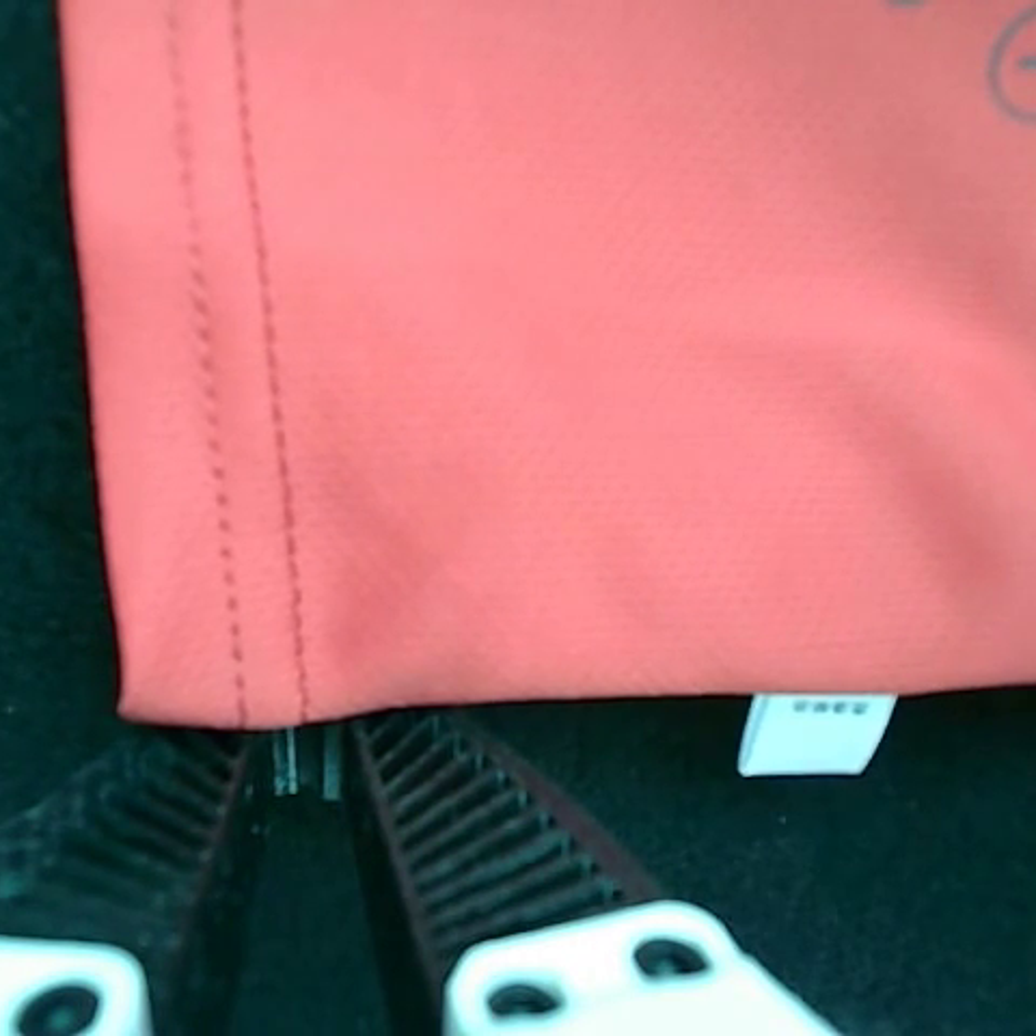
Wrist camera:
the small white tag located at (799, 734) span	1.6 cm
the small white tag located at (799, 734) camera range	11.5 cm
